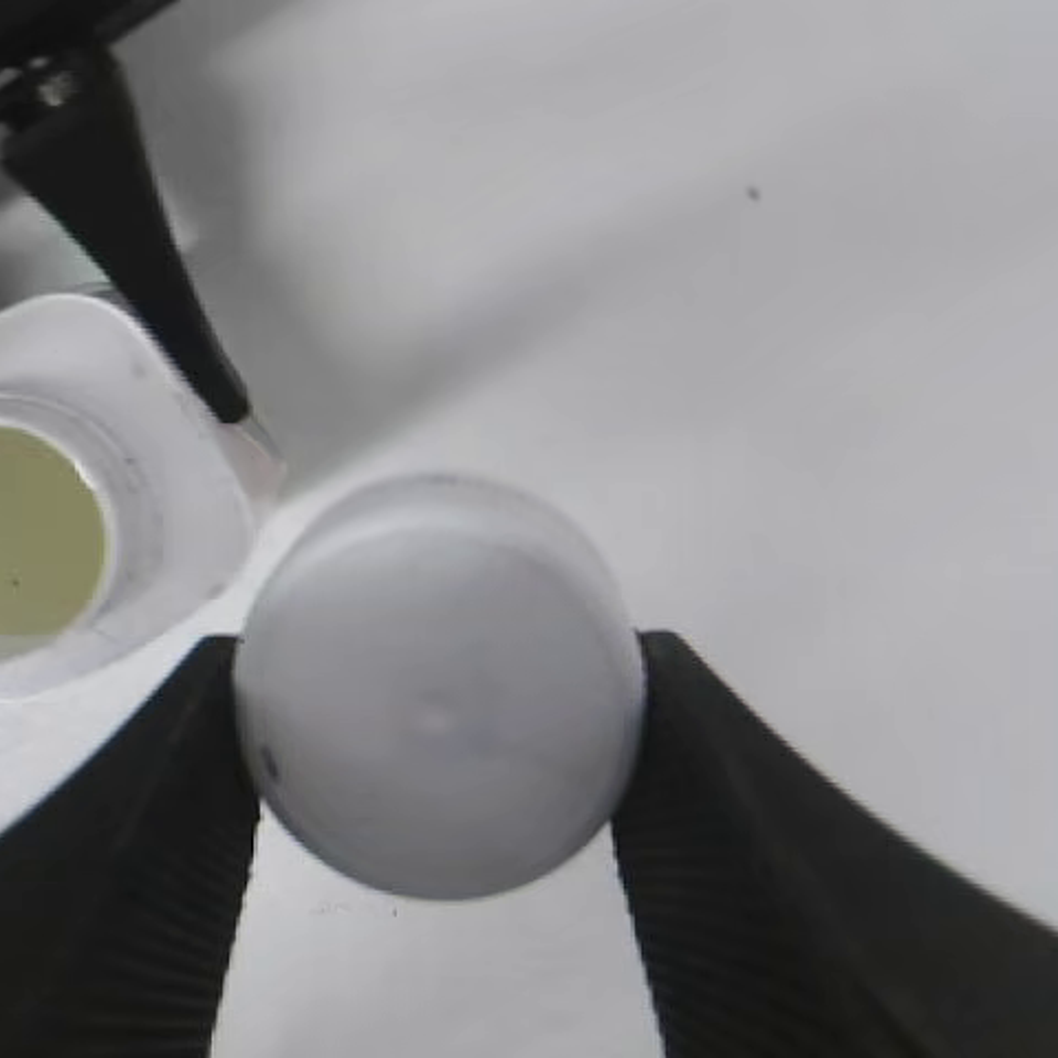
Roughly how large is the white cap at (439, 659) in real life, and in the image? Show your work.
Actual size ≈ 4.1 cm
Endpoints: (439, 479), (439, 898)
Size in the image = 898 − 479 = 419 px
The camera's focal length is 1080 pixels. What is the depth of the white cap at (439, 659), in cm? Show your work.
Depth = focal length × actual size ÷ size in the image = 1080 × 4.1 ÷ 419 = 10.6 cm
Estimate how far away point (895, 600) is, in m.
0.279
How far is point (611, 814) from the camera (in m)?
0.108
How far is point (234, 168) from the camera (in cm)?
25.4
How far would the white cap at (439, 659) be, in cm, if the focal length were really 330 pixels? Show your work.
Depth = focal length × actual size ÷ size in the image = 330 × 4.1 ÷ 419 = 3.2 cm
